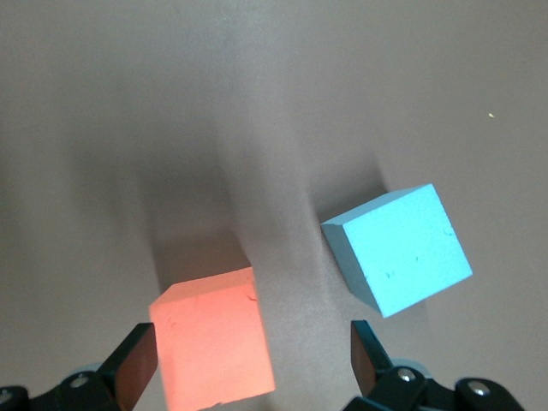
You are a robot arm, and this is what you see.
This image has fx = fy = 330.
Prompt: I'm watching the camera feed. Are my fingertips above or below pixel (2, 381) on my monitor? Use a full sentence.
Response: The fingertips appear above pixel (2, 381) in the camera image.

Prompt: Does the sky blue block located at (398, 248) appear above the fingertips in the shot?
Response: Yes.

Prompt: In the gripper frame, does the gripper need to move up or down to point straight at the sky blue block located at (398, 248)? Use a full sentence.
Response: For pointing at the sky blue block located at (398, 248), the required vertical shift in the tool frame is up.

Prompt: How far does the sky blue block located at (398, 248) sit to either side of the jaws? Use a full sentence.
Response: The lateral shift required before the jaws line up with the sky blue block located at (398, 248) is 80 millimeters to the right.

